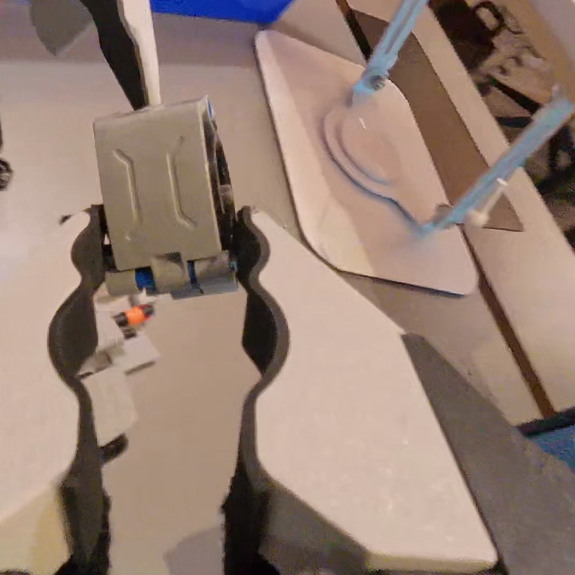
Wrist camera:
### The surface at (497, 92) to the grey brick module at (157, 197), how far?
Roughly 289.0 cm.

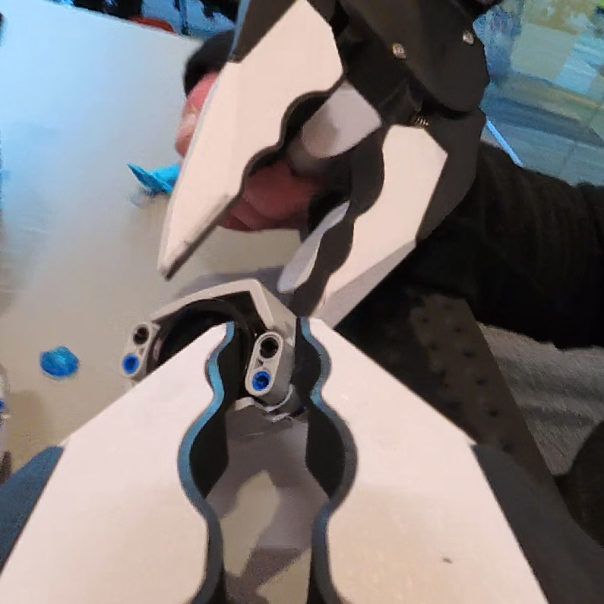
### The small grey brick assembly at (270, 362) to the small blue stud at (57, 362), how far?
Roughly 15.2 cm.

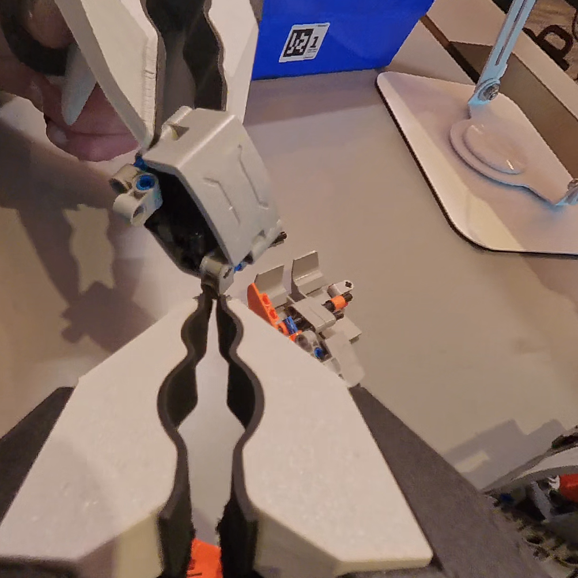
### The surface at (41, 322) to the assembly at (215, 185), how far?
Roughly 14.1 cm.

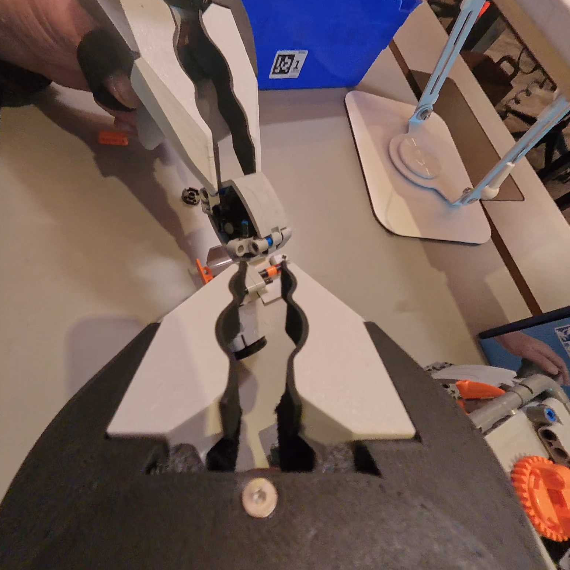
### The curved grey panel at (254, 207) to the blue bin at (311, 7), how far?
Roughly 25.6 cm.

